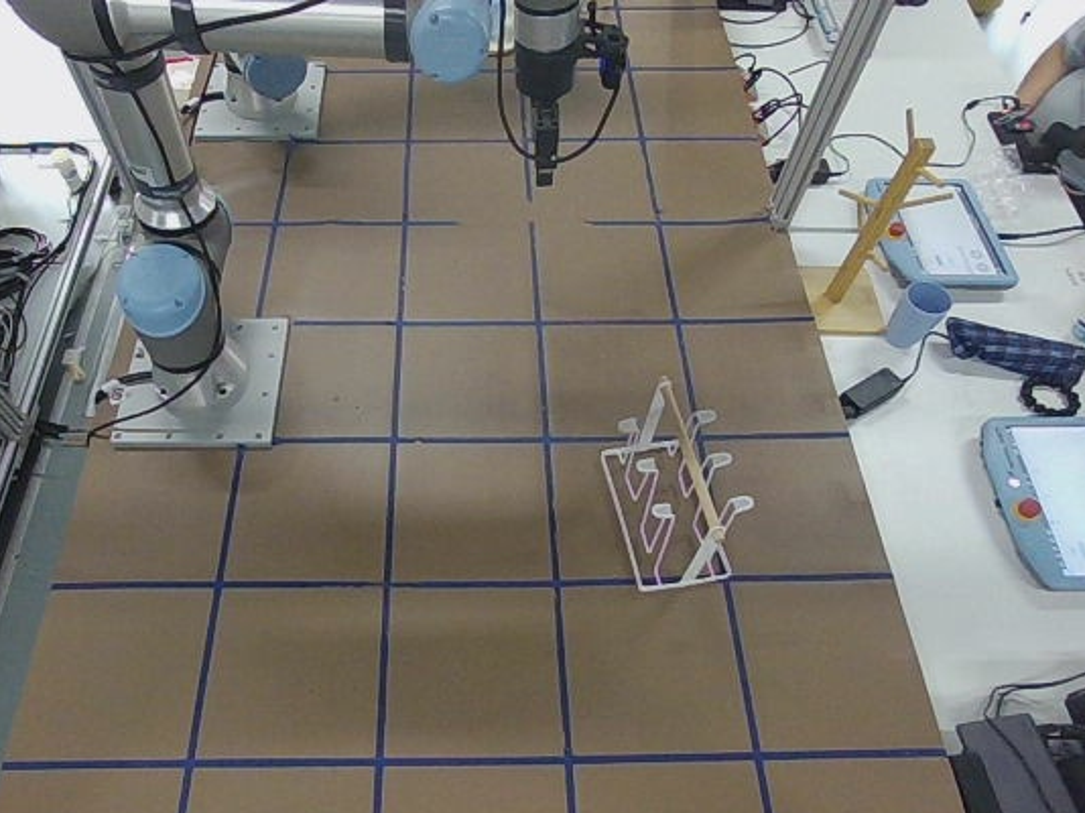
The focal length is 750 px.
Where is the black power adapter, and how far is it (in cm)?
(868, 393), 128.4 cm
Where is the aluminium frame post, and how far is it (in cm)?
(860, 41), 110.1 cm
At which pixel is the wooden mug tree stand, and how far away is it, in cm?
(846, 295), 139.1 cm
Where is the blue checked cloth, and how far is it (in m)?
(1008, 350), 1.307 m
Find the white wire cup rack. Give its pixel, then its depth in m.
(661, 474), 1.145 m
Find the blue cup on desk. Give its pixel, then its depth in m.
(923, 303), 1.306 m
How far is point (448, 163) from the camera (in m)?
1.50
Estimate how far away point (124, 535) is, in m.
1.10
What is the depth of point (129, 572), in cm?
107.3
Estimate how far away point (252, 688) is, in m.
0.99
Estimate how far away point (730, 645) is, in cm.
101.5
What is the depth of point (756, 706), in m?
0.97
